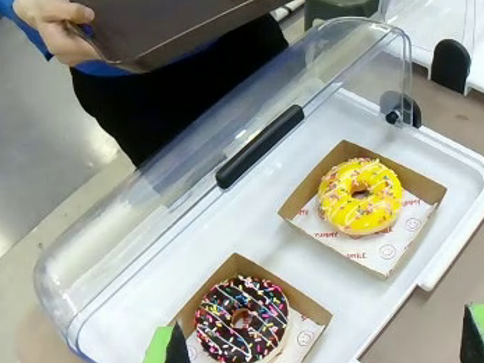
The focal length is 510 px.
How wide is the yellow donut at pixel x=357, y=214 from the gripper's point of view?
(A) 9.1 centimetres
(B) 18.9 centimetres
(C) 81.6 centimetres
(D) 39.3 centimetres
(A)
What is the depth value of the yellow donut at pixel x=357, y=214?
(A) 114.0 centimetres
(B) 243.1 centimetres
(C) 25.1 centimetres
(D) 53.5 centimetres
(D)
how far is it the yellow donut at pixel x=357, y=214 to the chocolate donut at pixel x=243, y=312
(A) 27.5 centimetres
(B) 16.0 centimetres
(B)
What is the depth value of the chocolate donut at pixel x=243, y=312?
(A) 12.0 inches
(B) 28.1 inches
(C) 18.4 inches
(C)
